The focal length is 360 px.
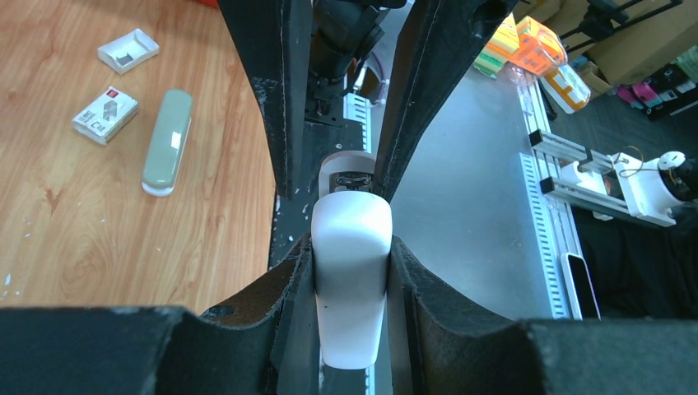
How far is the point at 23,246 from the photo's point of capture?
0.300 m

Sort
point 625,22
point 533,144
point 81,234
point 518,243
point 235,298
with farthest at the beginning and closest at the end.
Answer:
point 625,22 → point 533,144 → point 518,243 → point 81,234 → point 235,298

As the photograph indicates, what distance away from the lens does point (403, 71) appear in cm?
10.7

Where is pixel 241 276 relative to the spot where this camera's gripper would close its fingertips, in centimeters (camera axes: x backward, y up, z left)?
(-22.5, -6.3, 11.9)

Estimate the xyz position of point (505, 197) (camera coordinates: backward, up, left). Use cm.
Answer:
(-62.9, 0.7, -26.6)

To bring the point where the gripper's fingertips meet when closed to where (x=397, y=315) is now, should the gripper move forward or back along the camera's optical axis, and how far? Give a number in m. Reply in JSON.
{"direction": "back", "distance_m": 0.047}

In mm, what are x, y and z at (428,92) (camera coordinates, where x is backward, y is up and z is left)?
(-102, 31, -21)

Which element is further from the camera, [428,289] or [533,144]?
[533,144]

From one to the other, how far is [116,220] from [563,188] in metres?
0.729

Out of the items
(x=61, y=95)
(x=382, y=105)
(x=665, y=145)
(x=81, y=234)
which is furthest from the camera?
(x=665, y=145)

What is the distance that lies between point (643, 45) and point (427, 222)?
320.5cm

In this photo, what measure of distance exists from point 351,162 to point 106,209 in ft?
0.995

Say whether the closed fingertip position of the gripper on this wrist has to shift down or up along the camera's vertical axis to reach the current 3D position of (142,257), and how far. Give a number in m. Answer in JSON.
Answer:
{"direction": "down", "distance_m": 0.037}

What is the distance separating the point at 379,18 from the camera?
439 millimetres

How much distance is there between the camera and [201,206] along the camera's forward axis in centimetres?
38.1

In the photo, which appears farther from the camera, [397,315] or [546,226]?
[546,226]

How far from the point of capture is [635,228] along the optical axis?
83.4 centimetres

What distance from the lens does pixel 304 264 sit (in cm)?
10.9

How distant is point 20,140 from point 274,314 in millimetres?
396

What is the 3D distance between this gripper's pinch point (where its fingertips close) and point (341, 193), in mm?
33

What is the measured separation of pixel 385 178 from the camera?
126 millimetres

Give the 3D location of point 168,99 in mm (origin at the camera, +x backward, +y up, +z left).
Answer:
(-354, 102, 188)

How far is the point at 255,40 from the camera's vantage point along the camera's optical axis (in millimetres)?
91

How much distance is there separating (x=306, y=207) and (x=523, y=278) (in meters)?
0.379

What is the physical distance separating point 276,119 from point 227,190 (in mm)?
317

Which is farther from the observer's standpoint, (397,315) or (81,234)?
(81,234)

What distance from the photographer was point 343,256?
4.76 inches
